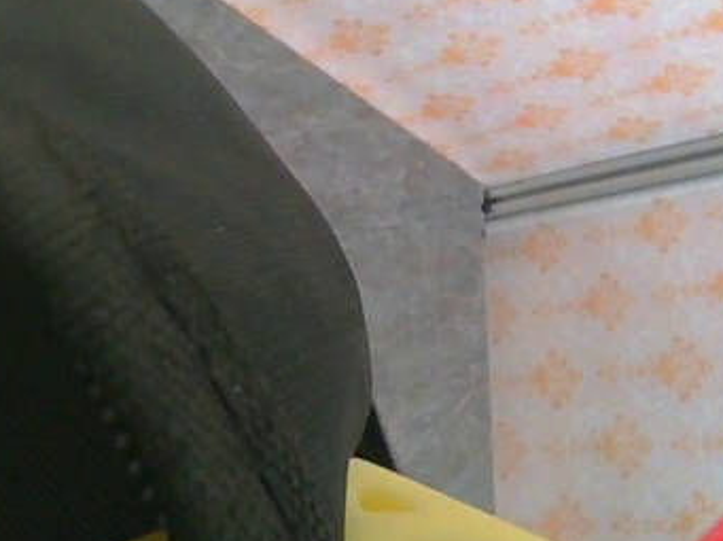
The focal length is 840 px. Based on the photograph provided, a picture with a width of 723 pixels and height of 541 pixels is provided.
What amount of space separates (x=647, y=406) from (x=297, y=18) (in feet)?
1.616

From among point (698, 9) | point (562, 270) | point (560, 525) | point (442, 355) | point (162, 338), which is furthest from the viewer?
point (562, 270)

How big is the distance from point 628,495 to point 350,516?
2.608 ft

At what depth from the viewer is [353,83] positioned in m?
0.699

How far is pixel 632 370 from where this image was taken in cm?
83.7

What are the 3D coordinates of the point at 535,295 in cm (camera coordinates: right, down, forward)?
(18.4, 2.6, 91.3)

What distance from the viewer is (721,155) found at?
0.816m

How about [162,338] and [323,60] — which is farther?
[323,60]

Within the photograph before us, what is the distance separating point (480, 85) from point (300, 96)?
0.596 ft

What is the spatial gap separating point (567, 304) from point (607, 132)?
18.5cm

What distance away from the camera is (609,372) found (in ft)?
2.788

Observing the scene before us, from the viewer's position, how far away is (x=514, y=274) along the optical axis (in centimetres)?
93.3

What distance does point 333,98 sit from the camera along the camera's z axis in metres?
0.676

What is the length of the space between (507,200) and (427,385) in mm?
291

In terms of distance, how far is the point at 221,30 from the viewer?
56.6 centimetres

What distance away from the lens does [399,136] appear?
29.85 inches

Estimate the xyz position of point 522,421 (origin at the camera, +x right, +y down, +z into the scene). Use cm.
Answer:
(16.4, 15.3, 88.6)

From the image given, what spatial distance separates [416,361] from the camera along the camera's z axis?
718mm

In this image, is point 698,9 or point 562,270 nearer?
point 698,9

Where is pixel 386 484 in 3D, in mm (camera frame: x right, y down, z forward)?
(2, 22, 88)

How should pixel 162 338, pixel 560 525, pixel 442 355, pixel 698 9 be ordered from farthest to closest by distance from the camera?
pixel 560 525
pixel 442 355
pixel 698 9
pixel 162 338

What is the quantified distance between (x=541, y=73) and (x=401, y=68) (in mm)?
119

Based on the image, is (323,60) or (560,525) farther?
(560,525)
